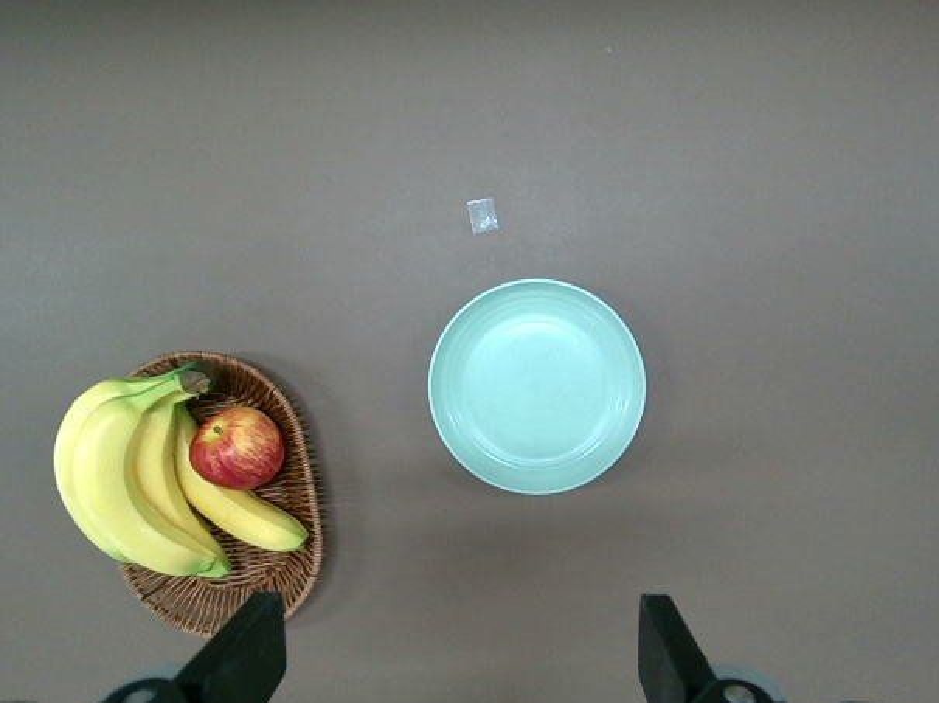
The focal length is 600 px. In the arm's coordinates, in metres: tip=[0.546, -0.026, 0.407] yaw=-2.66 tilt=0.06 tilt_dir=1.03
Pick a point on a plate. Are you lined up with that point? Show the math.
Plate: pixel (536, 376)
Where the gripper would land: (514, 392)
Gap right in the picture: about 0.021 m
Gap up in the picture: about 0.015 m
Picture right, in the arm's axes = (cos(yaw), sin(yaw)) = (cos(-2.66), sin(-2.66)) = (-0.886, -0.463)
Picture up, in the arm's axes = (-sin(yaw), cos(yaw)) = (0.463, -0.886)
Move = gap right * picture right + gap up * picture up = 0.021 * (-0.886, -0.463) + 0.015 * (0.463, -0.886) = (-0.012, -0.023) m
Target = tip + move = (0.546, -0.026) + (-0.012, -0.023) = (0.534, -0.049) m
Distance to move = sqrt((-0.012)^2 + (-0.023)^2) = 0.026 m
Lined up (within 0.02 m)? 0.026 >= 0.02, so no
